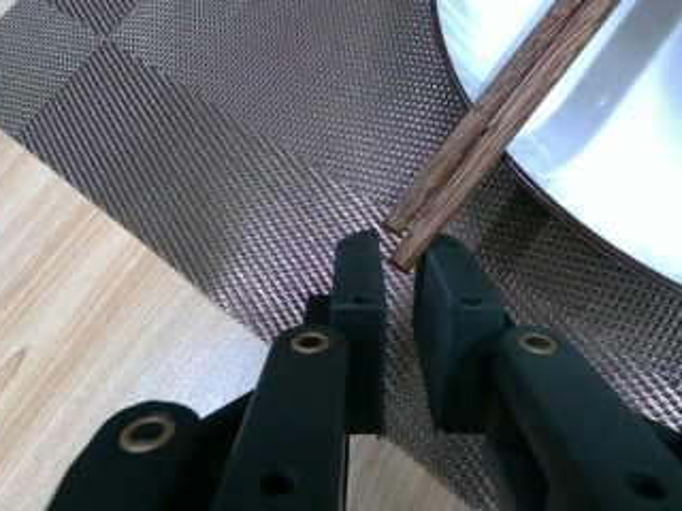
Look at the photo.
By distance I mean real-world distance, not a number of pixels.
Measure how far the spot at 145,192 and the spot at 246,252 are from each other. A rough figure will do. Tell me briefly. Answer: It comes to 42 mm.
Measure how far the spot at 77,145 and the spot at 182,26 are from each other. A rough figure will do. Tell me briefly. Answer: It comes to 57 mm.
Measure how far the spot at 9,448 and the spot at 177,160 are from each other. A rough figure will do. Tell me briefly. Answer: It comes to 98 mm.
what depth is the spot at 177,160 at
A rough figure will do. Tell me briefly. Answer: 152 mm, roughly.
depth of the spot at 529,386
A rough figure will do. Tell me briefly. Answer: Approximately 62 mm.
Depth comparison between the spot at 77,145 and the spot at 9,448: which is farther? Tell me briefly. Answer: The spot at 77,145 sits farther back.
